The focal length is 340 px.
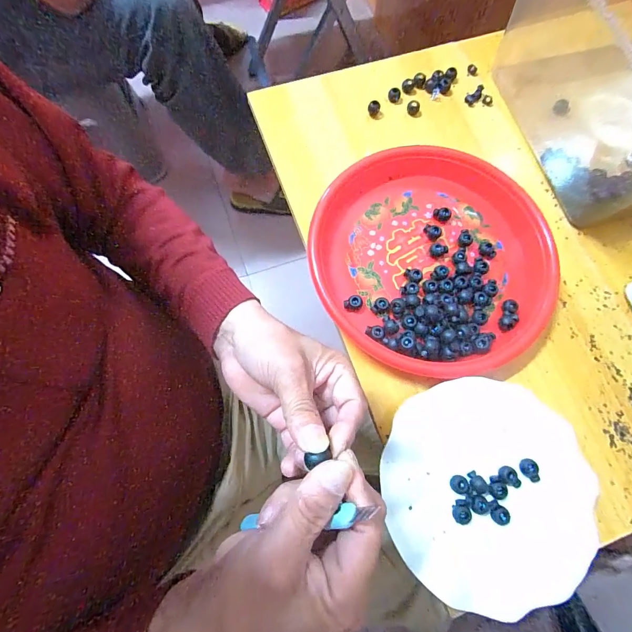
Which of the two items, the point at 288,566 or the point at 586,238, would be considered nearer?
the point at 288,566

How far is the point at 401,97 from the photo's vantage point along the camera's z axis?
0.441m

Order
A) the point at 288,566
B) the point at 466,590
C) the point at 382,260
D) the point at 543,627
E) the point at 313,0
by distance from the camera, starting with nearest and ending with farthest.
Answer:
1. the point at 288,566
2. the point at 466,590
3. the point at 382,260
4. the point at 543,627
5. the point at 313,0

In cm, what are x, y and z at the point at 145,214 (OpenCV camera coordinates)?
(-15.7, -9.4, 31.5)

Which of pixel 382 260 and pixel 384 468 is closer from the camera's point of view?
pixel 384 468

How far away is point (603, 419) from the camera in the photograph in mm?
337

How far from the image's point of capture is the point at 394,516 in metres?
0.290

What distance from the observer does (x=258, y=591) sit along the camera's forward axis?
0.169m

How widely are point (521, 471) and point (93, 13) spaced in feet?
2.603

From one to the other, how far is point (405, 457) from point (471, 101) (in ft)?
1.459

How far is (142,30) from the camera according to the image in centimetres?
50.7

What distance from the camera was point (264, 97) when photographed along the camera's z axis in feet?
1.426

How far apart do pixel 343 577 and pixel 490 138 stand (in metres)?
0.491

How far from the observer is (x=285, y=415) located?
22.2 centimetres

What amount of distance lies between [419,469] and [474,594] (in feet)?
0.320

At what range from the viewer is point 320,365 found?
25.2 cm

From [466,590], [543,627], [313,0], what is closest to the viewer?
[466,590]

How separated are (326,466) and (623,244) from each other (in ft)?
1.426

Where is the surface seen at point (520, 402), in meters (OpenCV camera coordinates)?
(0.191, 0.081, 0.319)

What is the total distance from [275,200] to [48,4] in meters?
0.524

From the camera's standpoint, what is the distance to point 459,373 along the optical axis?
0.319 m

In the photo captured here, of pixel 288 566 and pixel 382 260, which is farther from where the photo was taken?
pixel 382 260

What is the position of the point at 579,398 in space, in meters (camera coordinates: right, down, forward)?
(0.265, 0.083, 0.343)
